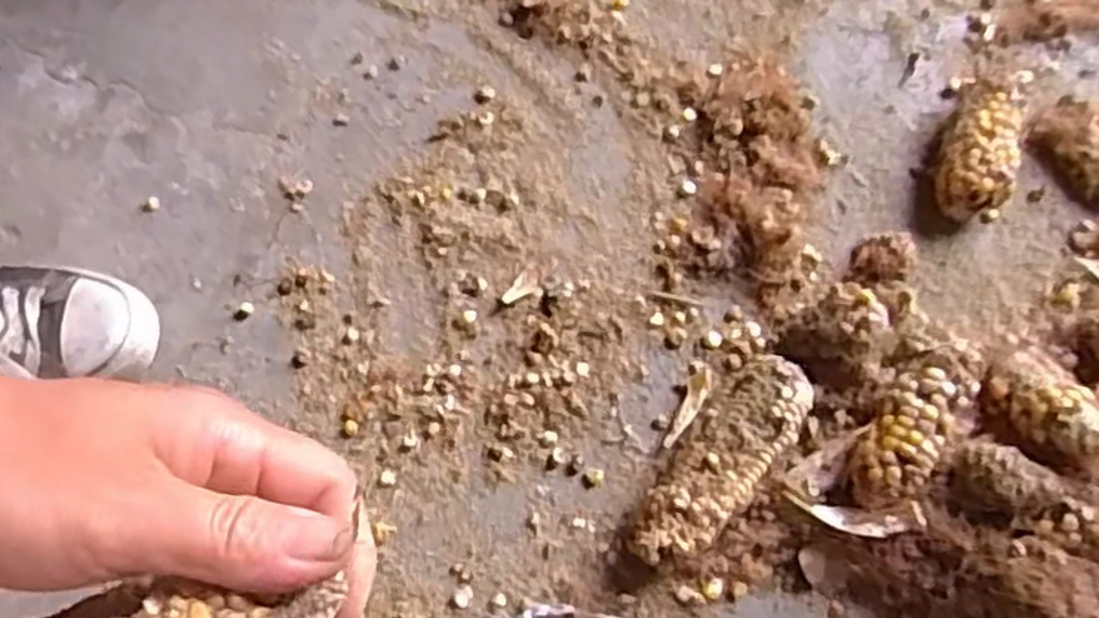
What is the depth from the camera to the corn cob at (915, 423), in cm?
48.3
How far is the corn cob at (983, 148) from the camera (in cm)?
56.3
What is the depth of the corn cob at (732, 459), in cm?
49.6
